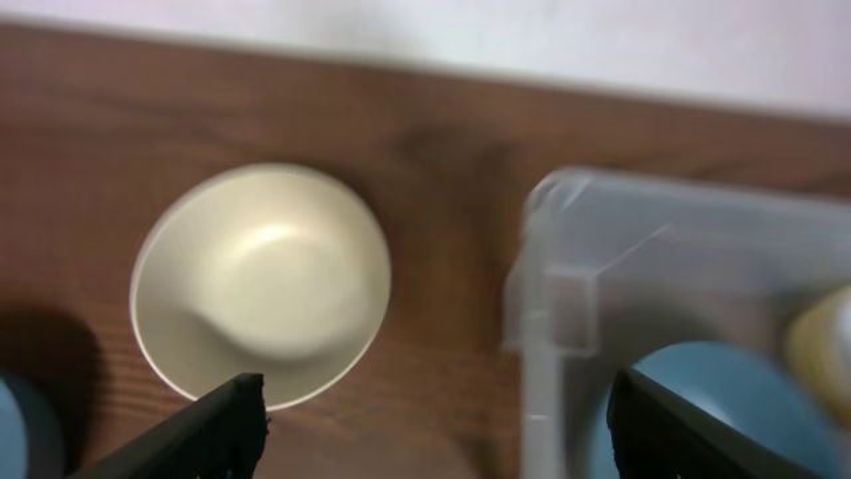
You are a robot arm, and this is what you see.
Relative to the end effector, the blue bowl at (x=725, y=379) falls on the right.
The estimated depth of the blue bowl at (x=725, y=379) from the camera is 28.5 centimeters.
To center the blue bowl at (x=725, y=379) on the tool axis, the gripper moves 19.7 centimeters right and 13.6 centimeters down.
